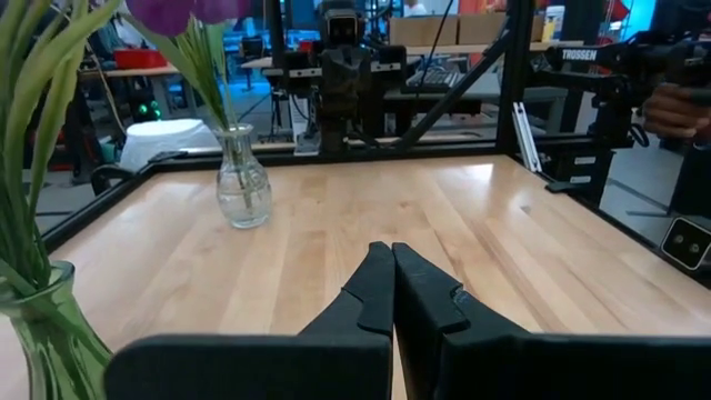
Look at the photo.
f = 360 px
Question: Is pixel x=132, y=202 farther from the camera than pixel x=137, y=247? (yes/no)
Answer: Yes

Question: Is pixel x=76, y=142 farther from the camera than pixel x=357, y=239, or is it the other way around?
Answer: Probably pixel x=76, y=142.

Question: Find the distance between pixel x=671, y=231 and the camera.
Answer: Somewhere near 391mm.

Question: Pixel x=357, y=239 and pixel x=132, y=202: distance?
Answer: About 400mm apart.

Question: How far back from the lens is pixel x=198, y=292?
Answer: That's 379mm.

Question: How much is the distance from pixel x=671, y=231 to pixel x=76, y=142?
Answer: The distance is about 4179mm.

Question: Estimate, in the real 3D scene, the distance from pixel x=137, y=247 to pixel x=198, y=292.
Answer: Somewhere around 155mm.

Question: How far away from the viewer does pixel x=411, y=29 sit?
Answer: I'd estimate 2027mm.

